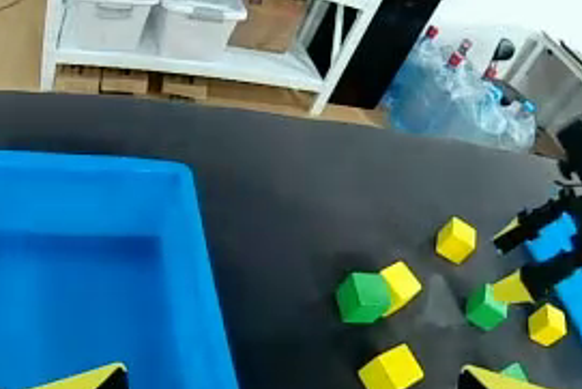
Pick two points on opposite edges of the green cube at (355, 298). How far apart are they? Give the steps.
Real span ≈ 4.2 cm
Edges: (336, 298), (389, 298)
Span in the image = 389 − 336 = 53 px
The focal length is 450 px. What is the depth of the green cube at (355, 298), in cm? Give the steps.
Depth = focal length × real span ÷ span in the image = 450 × 4.2 ÷ 53 = 35.7 cm
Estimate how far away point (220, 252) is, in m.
0.348
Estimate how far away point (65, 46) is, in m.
1.325
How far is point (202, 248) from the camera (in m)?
0.260
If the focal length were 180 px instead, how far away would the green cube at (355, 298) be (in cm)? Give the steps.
Depth = focal length × real span ÷ span in the image = 180 × 4.2 ÷ 53 = 14.3 cm
